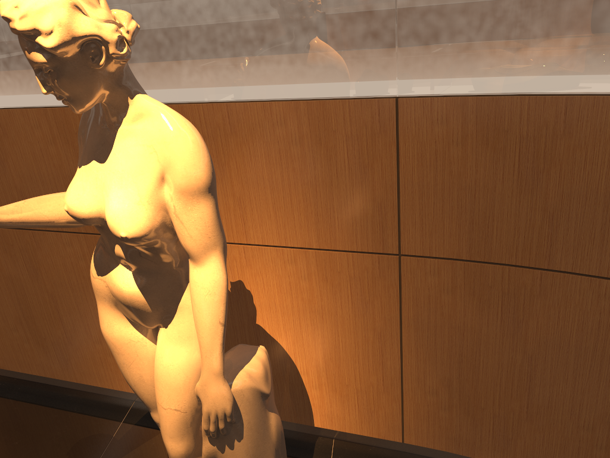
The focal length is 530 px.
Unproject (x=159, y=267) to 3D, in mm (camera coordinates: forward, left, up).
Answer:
(1299, 358, -94)

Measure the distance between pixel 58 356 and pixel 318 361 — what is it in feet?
4.45

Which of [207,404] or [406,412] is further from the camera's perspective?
[406,412]

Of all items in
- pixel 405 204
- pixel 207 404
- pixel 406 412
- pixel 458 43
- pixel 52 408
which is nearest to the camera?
pixel 207 404

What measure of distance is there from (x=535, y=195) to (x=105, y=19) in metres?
1.19

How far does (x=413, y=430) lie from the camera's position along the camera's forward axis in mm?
2038

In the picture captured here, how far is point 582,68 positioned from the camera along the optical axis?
4.37 ft

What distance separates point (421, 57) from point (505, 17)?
232 mm

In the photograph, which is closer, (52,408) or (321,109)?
(321,109)

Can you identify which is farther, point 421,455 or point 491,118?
point 421,455

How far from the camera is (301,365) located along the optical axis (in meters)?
2.08

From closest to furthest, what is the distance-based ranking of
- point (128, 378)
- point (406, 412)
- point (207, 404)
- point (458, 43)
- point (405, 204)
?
point (207, 404), point (458, 43), point (128, 378), point (405, 204), point (406, 412)

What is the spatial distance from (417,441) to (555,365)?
2.12 ft

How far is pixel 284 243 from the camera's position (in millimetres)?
1871

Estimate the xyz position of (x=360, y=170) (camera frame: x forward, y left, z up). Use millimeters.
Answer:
(1668, -174, 183)

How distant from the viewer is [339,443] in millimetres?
2241

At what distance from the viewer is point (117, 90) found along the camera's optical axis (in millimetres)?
1074

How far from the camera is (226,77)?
1.69 meters

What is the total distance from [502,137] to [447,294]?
547 millimetres

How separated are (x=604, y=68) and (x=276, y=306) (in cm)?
130

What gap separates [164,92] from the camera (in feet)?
5.85

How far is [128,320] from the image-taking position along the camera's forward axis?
144cm

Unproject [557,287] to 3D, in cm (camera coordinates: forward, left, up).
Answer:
(158, -76, -17)
